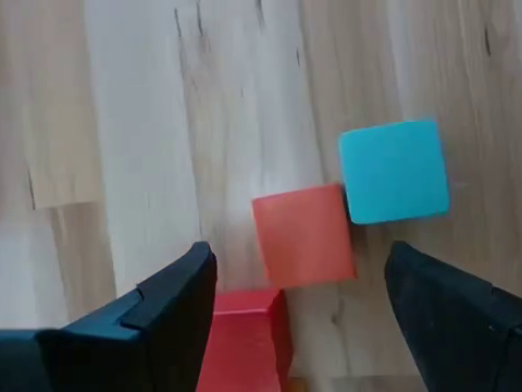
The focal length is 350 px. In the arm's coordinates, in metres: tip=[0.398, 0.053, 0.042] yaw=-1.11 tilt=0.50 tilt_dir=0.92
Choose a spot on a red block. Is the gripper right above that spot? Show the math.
Red block: at (301, 223)
Where the gripper would land: (303, 258)
Error right in the picture ≈ 0.000 m
Error up in the picture ≈ 0.011 m
Picture right, in the arm's axes = (cos(yaw), sin(yaw)) = (cos(-1.11), sin(-1.11)) = (0.445, -0.896)
Picture up, in the arm's axes = (-sin(yaw), cos(yaw)) = (0.896, 0.445)
Move = error right × picture right + error up × picture up = 0.000 × (0.445, -0.896) + 0.011 × (0.896, 0.445) = (0.010, 0.005) m
Goal = tip + move = (0.398, 0.053) + (0.010, 0.005) = (0.408, 0.058) m
Length of the move = √(0.010² + 0.005²) = 0.011 m
Lined up (within 0.02 m)? 0.011 < 0.02, so yes
